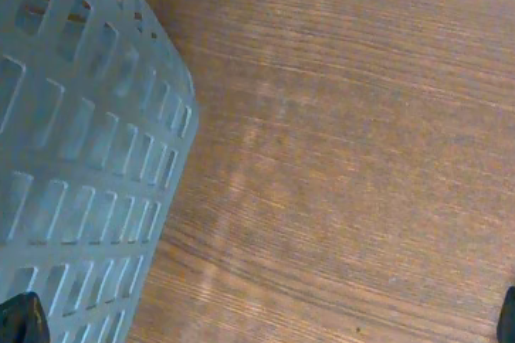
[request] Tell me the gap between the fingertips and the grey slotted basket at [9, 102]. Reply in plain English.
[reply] Estimated at 121 mm.
